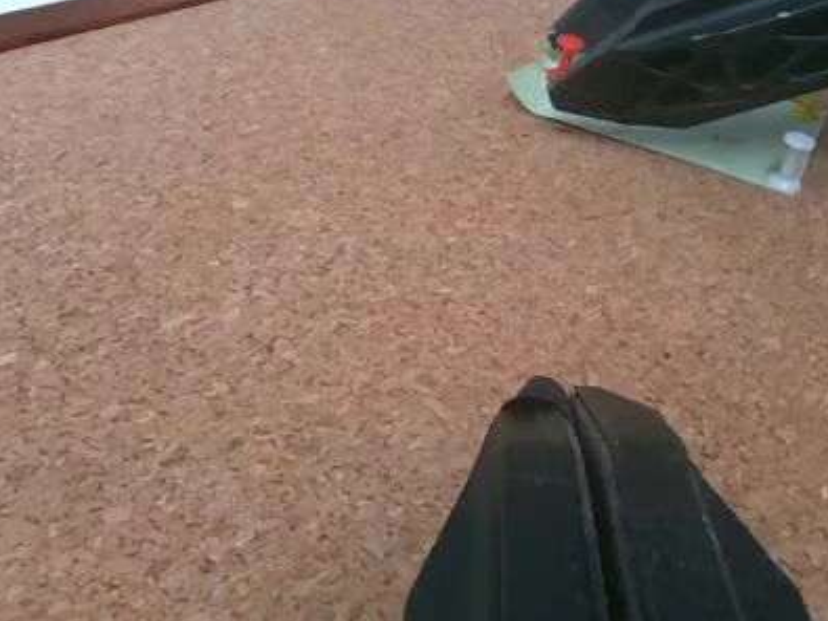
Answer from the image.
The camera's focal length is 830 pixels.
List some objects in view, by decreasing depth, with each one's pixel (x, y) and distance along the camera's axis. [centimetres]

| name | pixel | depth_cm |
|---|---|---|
| yellow push pin | [808, 108] | 21.7 |
| green sticky note | [751, 147] | 19.7 |
| white push pin | [787, 177] | 18.7 |

